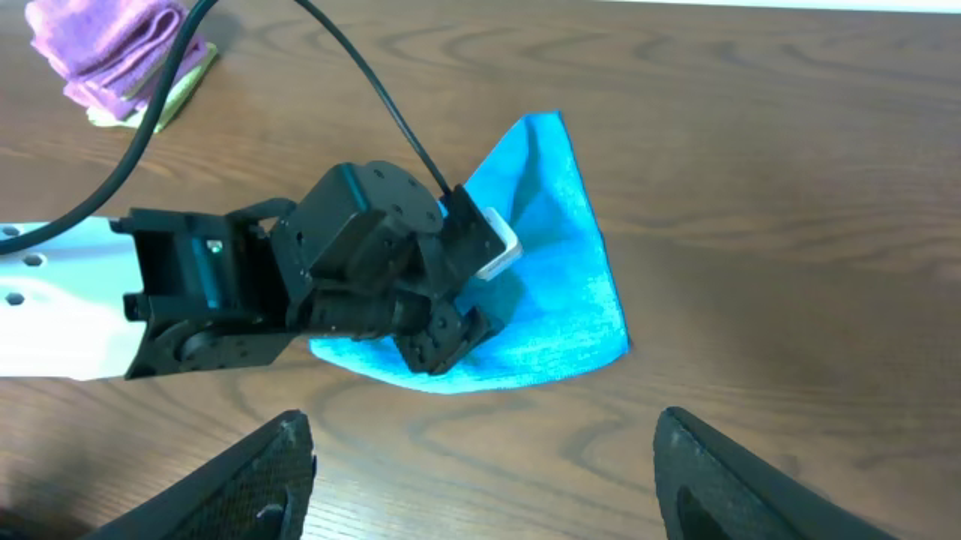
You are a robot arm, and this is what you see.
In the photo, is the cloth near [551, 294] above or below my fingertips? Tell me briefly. In the photo, the cloth near [551, 294] is above the fingertips.
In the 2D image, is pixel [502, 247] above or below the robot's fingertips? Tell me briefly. Pixel [502, 247] appears above the robot's fingertips in the 2D image.
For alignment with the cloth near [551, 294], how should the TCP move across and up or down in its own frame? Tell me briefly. Move 2.8 inches to the right and 5.8 inches down.
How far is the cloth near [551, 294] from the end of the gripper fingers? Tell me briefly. It's 15.0 inches.
